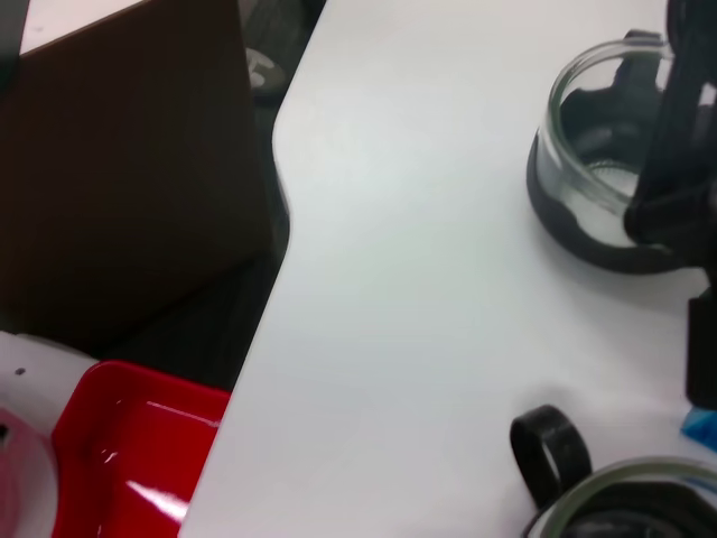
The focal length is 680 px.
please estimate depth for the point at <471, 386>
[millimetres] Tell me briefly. The point at <471, 386> appears at a camera distance of 227 millimetres.
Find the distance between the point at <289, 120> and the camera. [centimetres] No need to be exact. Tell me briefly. The distance from the camera to the point at <289, 120> is 27 centimetres.
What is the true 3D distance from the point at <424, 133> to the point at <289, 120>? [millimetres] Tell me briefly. Going straight from the point at <424, 133> to the point at <289, 120> covers 55 millimetres.
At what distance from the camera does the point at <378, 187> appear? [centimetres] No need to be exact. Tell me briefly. The point at <378, 187> lies at roughly 26 centimetres from the camera.
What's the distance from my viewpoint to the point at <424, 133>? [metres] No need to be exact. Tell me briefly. The z-distance from the camera to the point at <424, 133> is 0.27 metres.
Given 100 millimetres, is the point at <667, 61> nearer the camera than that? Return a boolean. false
